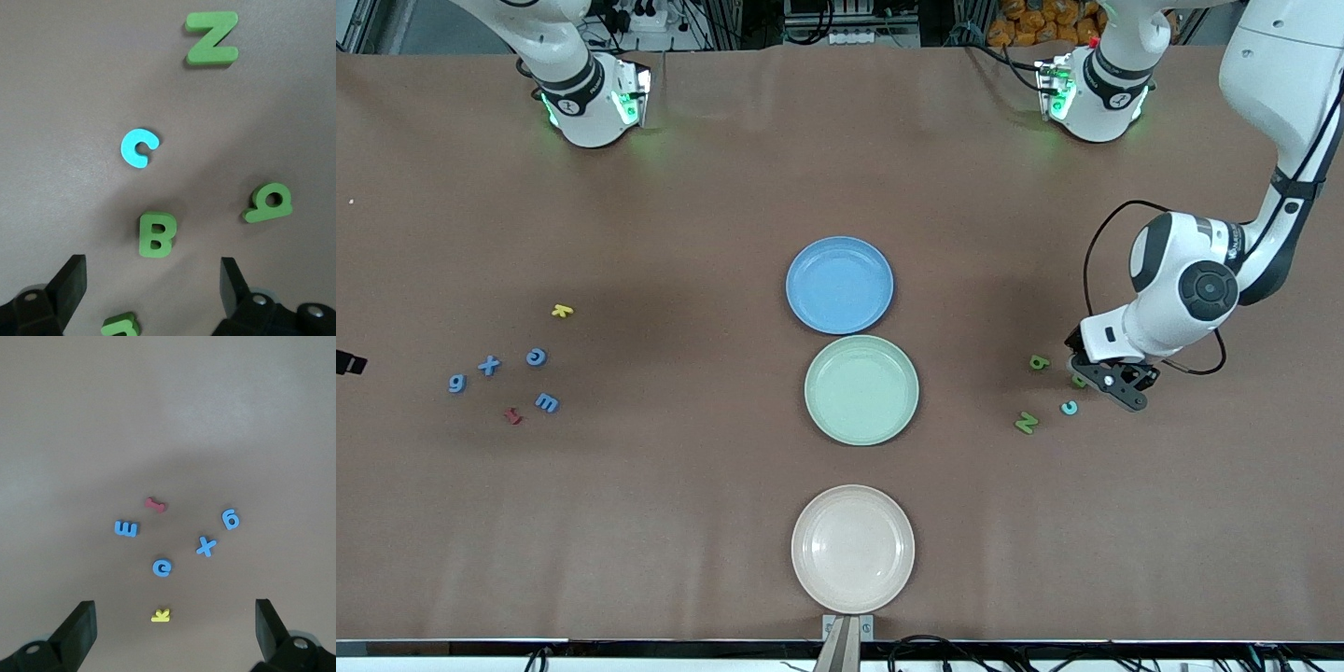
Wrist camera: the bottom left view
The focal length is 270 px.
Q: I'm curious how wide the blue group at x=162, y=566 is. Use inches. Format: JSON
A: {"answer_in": 1.3}
